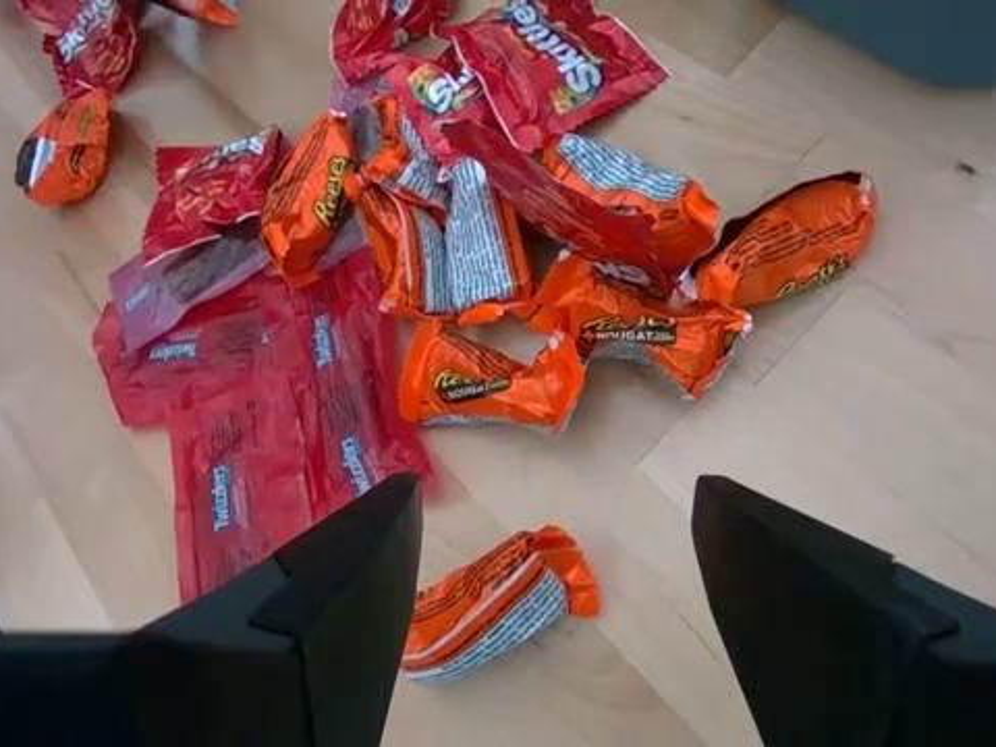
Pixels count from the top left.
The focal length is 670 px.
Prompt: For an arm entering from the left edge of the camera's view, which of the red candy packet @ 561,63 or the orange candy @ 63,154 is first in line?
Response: the orange candy

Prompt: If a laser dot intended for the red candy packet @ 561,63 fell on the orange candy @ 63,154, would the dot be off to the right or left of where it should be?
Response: left

